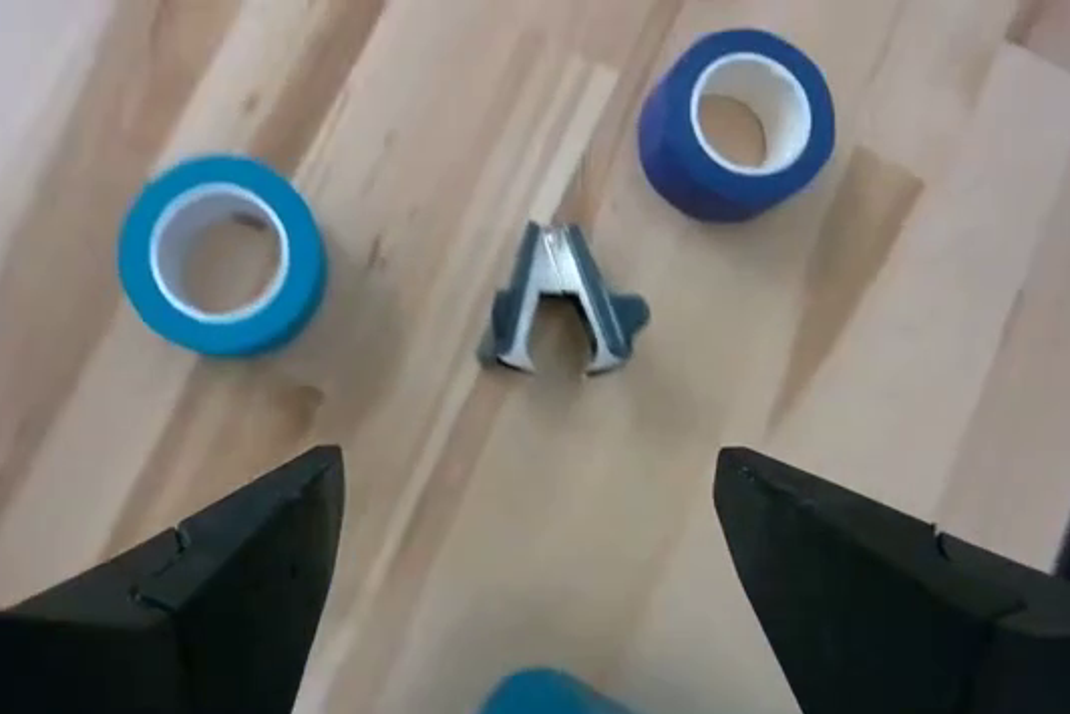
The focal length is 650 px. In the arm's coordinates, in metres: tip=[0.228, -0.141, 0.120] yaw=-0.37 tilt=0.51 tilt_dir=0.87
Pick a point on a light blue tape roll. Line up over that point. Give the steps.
Light blue tape roll: pixel (220, 188)
Where the gripper would land: (438, 469)
Error right in the image ≈ -0.072 m
Error up in the image ≈ 0.087 m
Image right, in the arm's axes = (cos(yaw), sin(yaw)) = (cos(-0.37), sin(-0.37)) = (0.932, -0.362)
Image up, in the arm's axes = (-sin(yaw), cos(yaw)) = (0.362, 0.932)
Move = error right * image right + error up * image up = -0.072 * (0.932, -0.362) + 0.087 * (0.362, 0.932) = (-0.036, 0.107) m
Goal = tip + move = (0.228, -0.141) + (-0.036, 0.107) = (0.192, -0.034) m
Length of the move = sqrt((-0.036)^2 + 0.107^2) = 0.113 m
Lined up already (within 0.02 m)? 0.113 >= 0.02, so no
